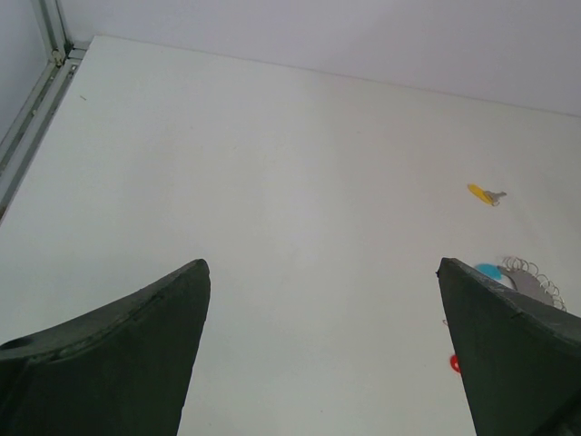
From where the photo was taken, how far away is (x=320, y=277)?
1.522 ft

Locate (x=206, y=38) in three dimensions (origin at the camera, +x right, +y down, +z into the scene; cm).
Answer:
(-14.4, -31.2, 69.8)

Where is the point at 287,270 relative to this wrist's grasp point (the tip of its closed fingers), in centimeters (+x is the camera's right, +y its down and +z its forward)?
(-1.6, 4.3, 31.4)

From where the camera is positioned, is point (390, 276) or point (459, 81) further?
point (459, 81)

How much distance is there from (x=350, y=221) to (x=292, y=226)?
83 mm

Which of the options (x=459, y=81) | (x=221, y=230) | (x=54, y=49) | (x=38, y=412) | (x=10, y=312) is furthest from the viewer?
(x=459, y=81)

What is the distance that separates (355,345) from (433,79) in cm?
60.3

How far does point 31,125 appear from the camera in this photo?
55.1 centimetres

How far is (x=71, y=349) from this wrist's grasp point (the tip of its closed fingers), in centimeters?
9.2

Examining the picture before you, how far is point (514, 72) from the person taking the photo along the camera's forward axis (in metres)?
0.776

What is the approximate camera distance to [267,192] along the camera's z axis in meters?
0.535

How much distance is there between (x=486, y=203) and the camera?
609mm

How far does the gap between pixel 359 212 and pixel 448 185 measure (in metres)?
0.181

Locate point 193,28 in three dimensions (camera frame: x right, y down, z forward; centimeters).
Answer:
(-16.2, -32.1, 68.4)

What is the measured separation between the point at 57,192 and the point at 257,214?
8.98 inches

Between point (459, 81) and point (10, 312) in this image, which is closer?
point (10, 312)

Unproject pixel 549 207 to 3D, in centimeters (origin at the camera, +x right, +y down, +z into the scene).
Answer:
(44.9, -1.8, 63.4)

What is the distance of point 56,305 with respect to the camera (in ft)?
1.288

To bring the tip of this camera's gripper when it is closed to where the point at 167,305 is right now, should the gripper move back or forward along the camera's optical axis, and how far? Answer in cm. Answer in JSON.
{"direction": "back", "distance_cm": 3.6}

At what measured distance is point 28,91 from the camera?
0.603 metres

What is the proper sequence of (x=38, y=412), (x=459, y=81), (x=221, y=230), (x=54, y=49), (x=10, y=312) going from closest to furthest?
(x=38, y=412) → (x=10, y=312) → (x=221, y=230) → (x=54, y=49) → (x=459, y=81)

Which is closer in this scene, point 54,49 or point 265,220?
point 265,220

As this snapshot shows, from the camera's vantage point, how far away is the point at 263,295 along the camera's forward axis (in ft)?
1.430

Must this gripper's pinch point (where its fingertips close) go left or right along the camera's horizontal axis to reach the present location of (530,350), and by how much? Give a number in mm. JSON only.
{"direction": "right", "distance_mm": 38}

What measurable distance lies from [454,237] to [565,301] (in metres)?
0.175

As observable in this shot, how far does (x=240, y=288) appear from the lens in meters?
0.438

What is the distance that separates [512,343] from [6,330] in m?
0.422
